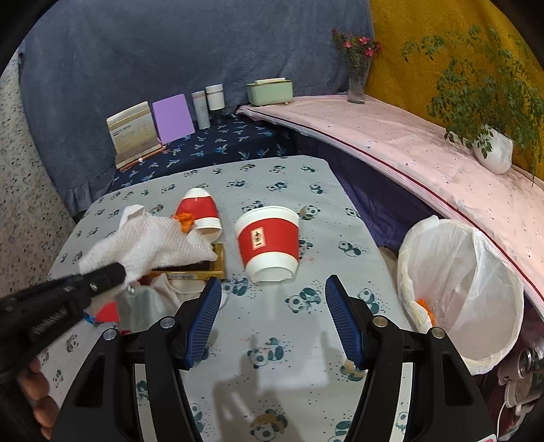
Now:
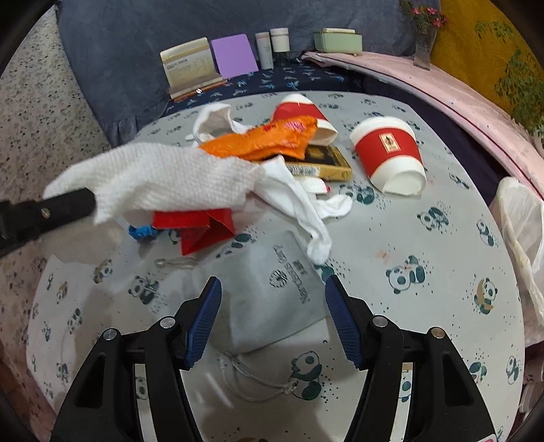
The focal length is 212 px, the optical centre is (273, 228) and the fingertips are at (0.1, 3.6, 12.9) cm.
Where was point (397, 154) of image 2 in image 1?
[262, 250]
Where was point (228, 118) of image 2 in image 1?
[144, 217]
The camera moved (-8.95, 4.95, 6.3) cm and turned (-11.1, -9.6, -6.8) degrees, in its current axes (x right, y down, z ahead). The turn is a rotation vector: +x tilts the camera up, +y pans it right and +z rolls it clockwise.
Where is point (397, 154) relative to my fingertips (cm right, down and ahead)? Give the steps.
Match in image 1: (262, 250)
Lens distortion: too large to triangulate
Estimated depth ≈ 16.1 cm
Right of the camera ≈ 11.4 cm
Down from the camera ≈ -6.8 cm
Offset = (right, down, depth) − fingertips = (11.4, -6.8, 16.1) − (0.1, 3.6, 12.9) = (11.3, -10.4, 3.2) cm
Between the fingers? no
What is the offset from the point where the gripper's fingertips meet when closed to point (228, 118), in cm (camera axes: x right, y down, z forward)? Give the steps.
Match in image 1: (144, 217)
Lens distortion: too large to triangulate
Estimated depth ≈ 24.8 cm
Right of the camera ≈ -5.9 cm
Down from the camera ≈ -14.5 cm
Offset = (right, down, depth) − fingertips = (-5.9, -14.5, 24.8) − (0.1, 3.6, 12.9) = (-6.0, -18.1, 11.9) cm
Between the fingers? no
